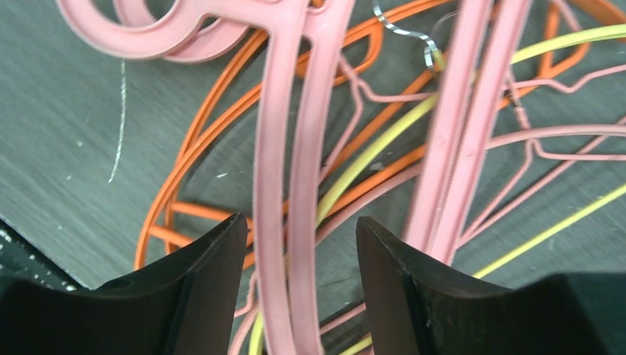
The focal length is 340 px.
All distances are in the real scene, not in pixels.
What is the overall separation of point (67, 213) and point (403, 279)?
22.4 cm

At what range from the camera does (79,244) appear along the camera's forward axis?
21.3 centimetres

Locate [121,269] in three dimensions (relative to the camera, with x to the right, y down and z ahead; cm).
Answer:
(-12.6, 6.1, 21.6)

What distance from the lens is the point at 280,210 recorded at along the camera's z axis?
0.609ft

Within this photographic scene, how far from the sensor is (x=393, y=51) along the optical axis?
23.3 centimetres

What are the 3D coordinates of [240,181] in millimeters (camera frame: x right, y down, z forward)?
(-48, 3, 224)

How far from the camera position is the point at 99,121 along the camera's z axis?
21.4 cm

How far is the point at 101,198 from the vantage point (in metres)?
0.21

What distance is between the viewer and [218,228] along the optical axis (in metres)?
0.12

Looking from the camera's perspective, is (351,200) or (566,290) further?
(351,200)

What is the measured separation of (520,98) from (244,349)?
10.28 inches

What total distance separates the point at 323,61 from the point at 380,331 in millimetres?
149

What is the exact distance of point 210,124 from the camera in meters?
0.22

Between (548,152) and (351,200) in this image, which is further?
(548,152)

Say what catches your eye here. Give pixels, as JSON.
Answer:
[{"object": "thick pink hanger", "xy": [274, 109]}]

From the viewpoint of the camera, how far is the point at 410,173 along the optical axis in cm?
23.2

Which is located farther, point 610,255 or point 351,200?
point 610,255

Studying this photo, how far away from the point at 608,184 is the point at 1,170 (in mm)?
420
